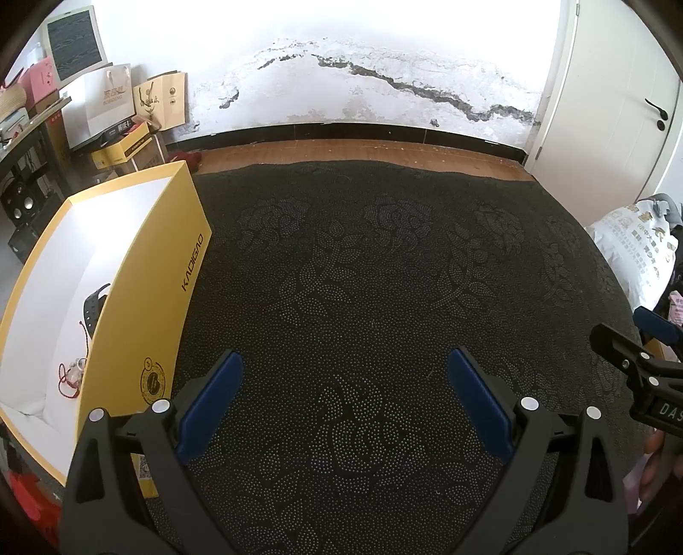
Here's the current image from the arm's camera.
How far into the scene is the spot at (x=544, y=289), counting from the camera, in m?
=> 0.268 meters
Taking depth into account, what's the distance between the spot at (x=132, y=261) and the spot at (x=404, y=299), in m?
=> 0.244 meters
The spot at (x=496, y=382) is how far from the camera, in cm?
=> 7.8 centimeters
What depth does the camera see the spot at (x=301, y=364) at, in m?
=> 0.213 meters
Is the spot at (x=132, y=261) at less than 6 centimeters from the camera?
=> no
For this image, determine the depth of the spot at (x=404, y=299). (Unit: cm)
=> 25.5 centimeters
